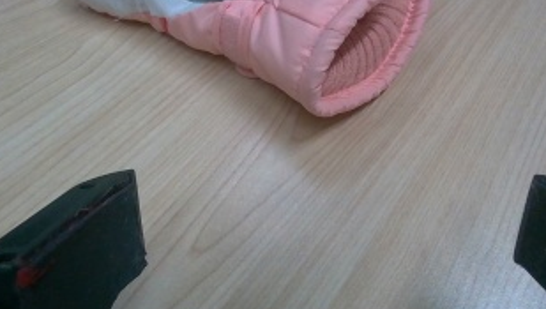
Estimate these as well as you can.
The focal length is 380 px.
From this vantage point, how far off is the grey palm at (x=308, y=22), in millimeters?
140
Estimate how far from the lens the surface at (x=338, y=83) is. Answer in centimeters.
15.8
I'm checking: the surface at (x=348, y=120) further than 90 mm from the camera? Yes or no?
Yes.
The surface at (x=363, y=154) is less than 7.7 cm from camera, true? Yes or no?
No.
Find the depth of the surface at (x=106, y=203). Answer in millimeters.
76
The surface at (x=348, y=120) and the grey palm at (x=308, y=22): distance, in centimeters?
4.5
